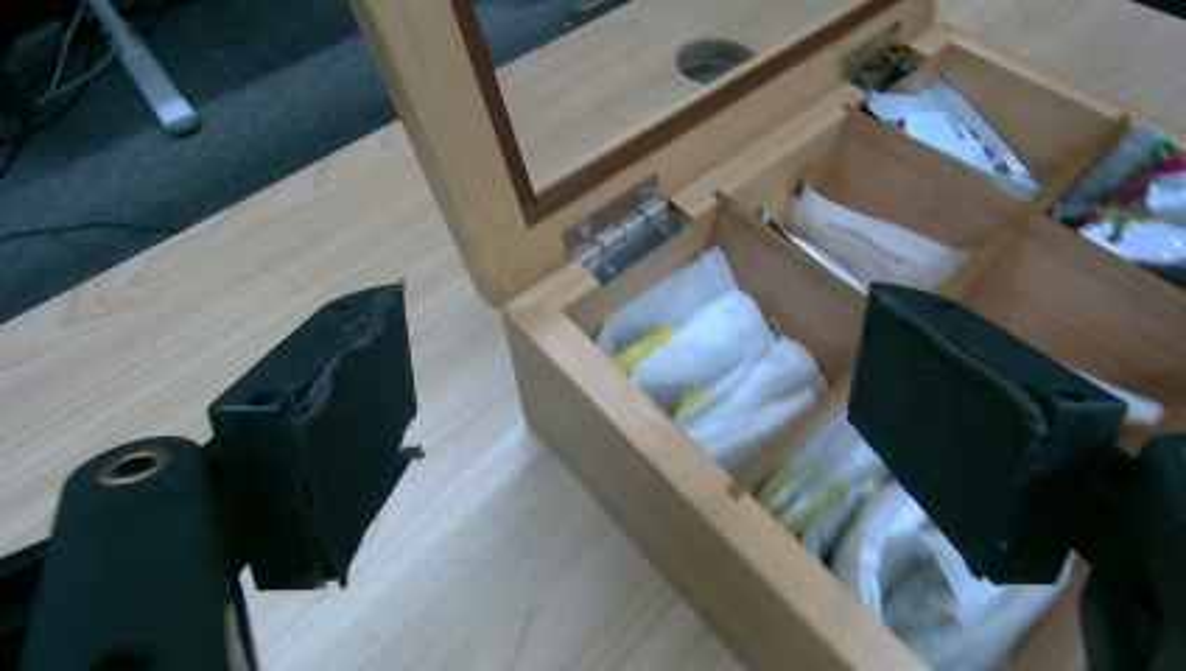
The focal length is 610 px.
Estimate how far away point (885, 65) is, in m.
0.238
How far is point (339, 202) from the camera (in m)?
0.301
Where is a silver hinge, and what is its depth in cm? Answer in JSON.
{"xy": [636, 222], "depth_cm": 19.0}
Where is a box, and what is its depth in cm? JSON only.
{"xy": [723, 143], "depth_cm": 20.5}
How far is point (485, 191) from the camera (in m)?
0.156
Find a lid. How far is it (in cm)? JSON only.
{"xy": [541, 135], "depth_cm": 32.9}
